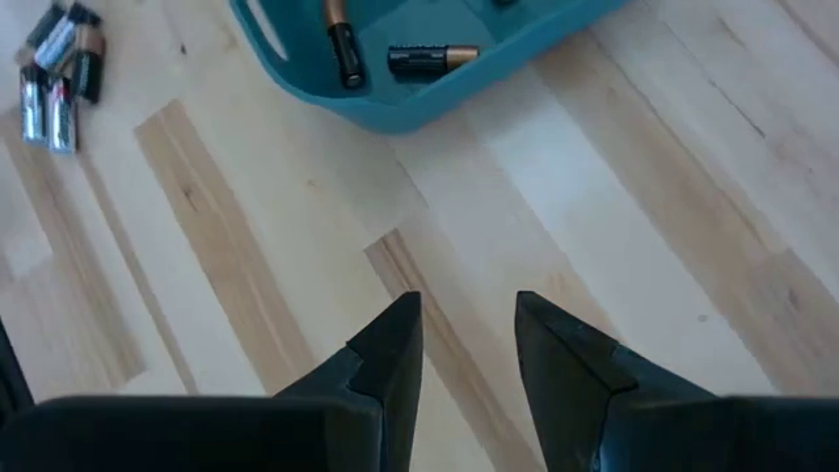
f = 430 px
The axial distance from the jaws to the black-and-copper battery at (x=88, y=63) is 20 centimeters.
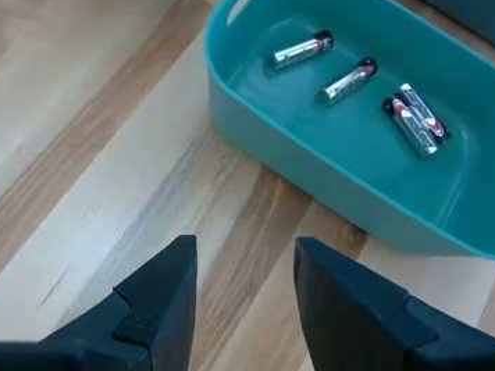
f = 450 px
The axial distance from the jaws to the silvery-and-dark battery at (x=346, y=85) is 22 centimeters.
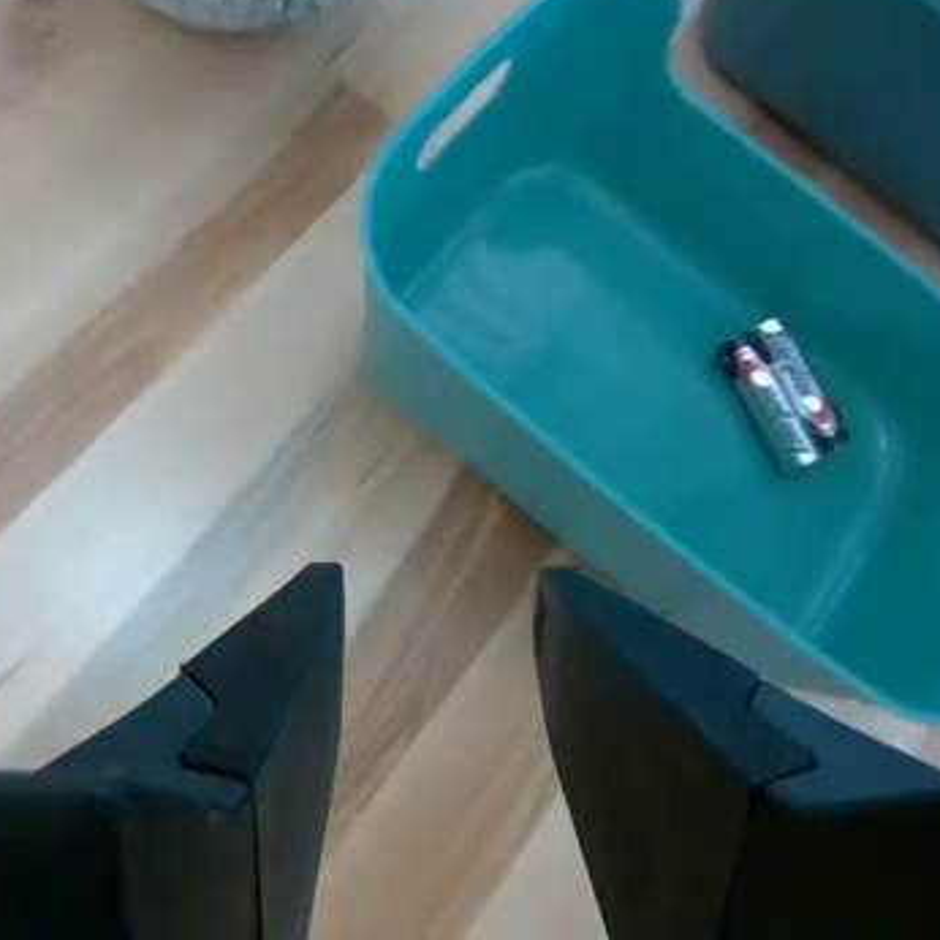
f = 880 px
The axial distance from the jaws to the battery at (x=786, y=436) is 18 centimeters.
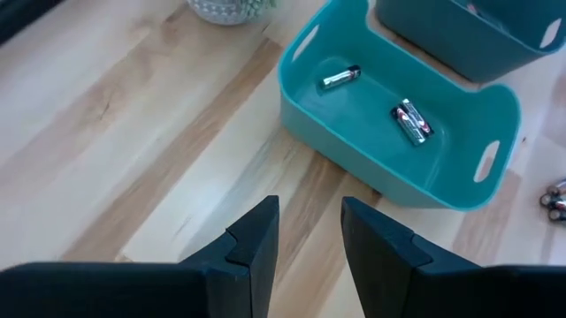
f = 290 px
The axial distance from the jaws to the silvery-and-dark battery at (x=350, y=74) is 23 centimeters.
